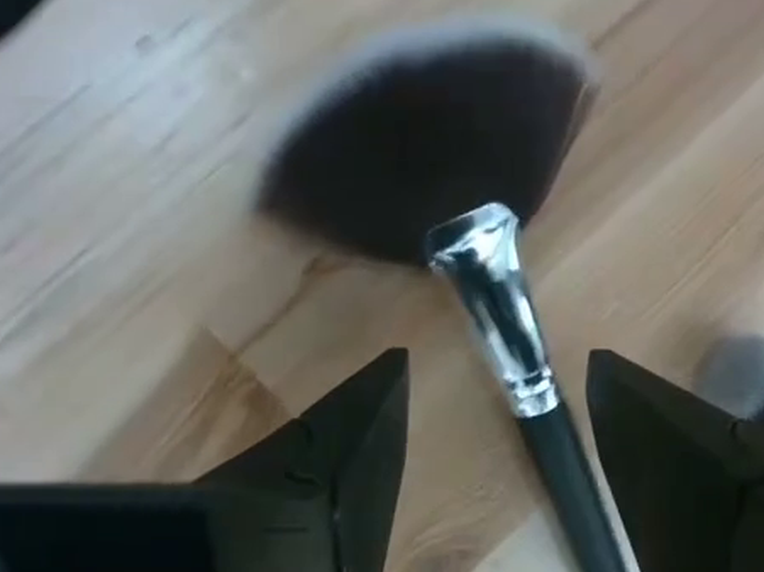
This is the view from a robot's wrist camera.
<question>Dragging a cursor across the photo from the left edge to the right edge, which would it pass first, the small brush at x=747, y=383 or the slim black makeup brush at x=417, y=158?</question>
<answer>the slim black makeup brush</answer>
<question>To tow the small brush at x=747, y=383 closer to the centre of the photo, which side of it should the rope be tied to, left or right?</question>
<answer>left</answer>
